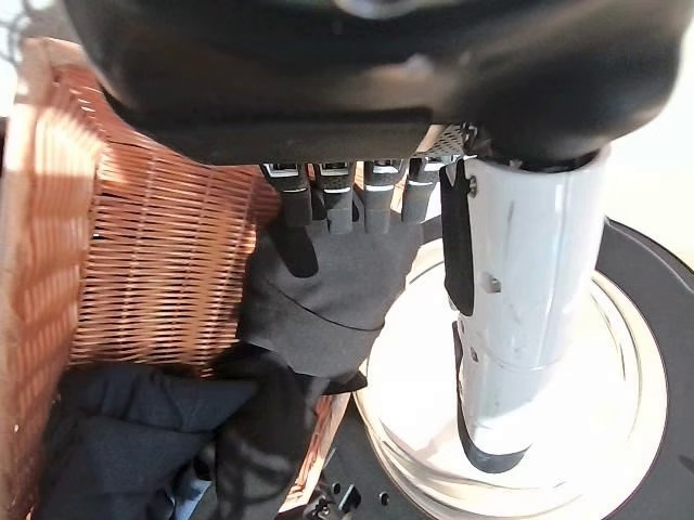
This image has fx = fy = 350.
i need the depth for pixel (x=81, y=401)
Report lengths in cm.
21.1
What's the z-distance of pixel (x=332, y=402) from the camera (cm)?
30.5
Camera distance of the black garment located at (x=325, y=293) (cm)? It may not be in the frame, in which case answer "skip".
23.2
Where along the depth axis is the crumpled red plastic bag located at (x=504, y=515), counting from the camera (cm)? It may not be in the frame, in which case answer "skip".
skip
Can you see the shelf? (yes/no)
no
